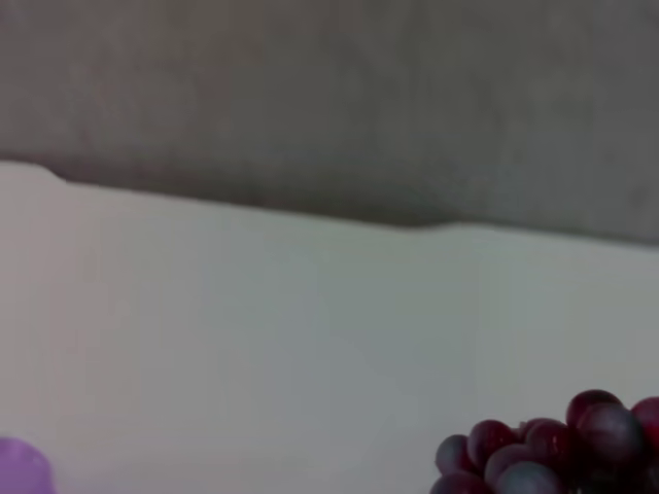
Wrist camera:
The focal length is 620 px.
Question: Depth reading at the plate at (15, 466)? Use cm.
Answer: about 31.0 cm

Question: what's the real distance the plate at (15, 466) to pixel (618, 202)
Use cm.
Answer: about 43.9 cm

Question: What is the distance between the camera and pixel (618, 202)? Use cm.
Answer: about 48.6 cm

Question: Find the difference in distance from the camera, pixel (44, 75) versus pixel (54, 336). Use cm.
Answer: about 16.8 cm

